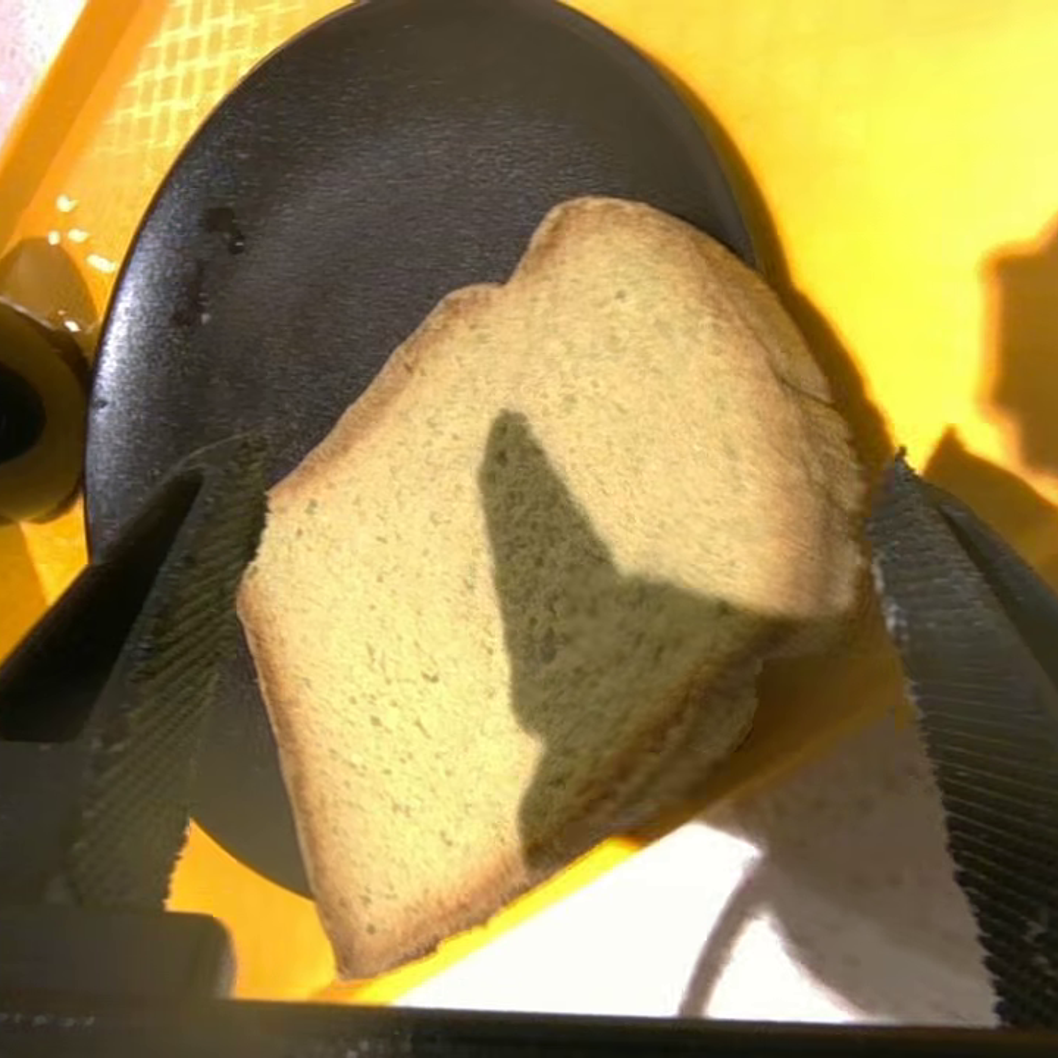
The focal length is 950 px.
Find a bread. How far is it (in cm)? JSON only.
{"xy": [560, 538], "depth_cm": 15.8}
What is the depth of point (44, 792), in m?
0.07
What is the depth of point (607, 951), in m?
0.19
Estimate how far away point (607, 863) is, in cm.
17.7
